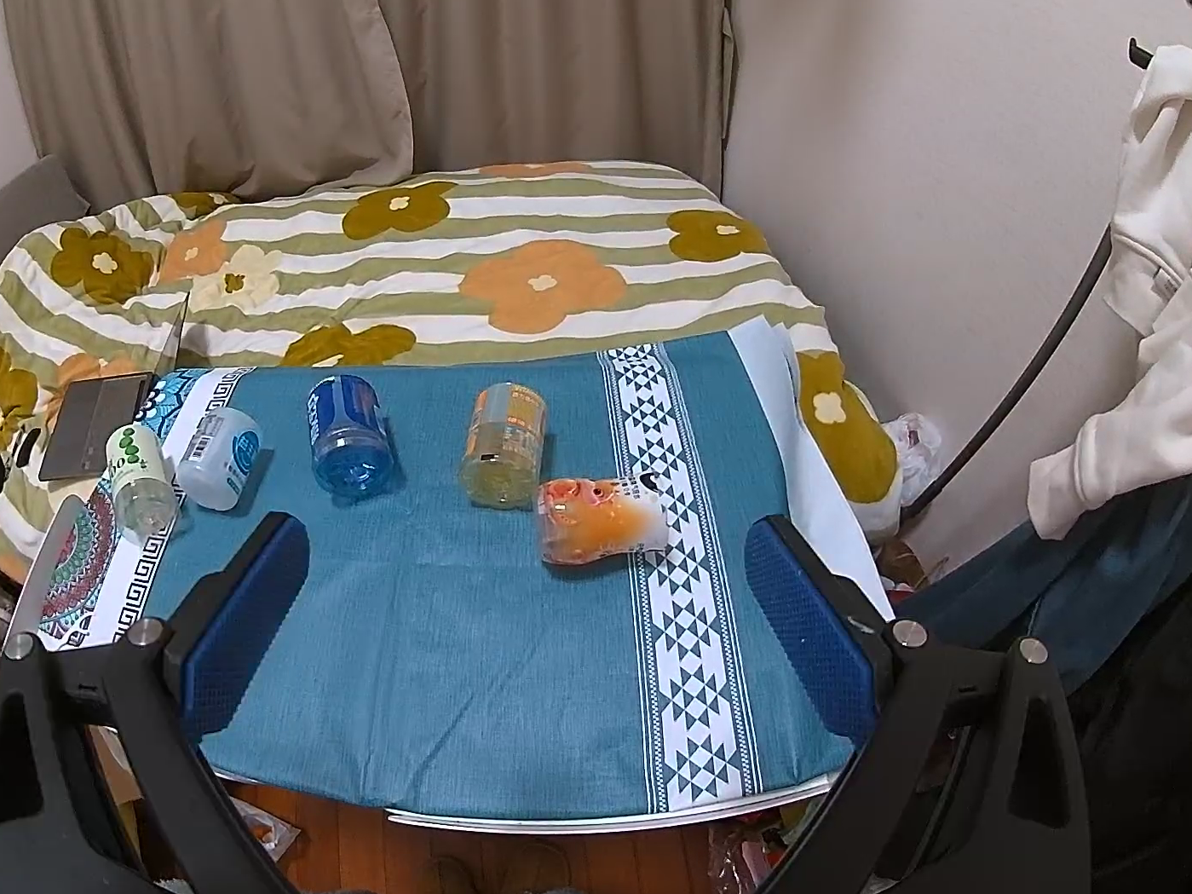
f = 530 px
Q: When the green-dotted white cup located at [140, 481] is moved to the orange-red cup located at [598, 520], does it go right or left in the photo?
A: right
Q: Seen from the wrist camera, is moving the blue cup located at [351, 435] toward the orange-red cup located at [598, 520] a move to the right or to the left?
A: right
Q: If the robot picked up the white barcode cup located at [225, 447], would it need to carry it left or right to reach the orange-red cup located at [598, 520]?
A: right
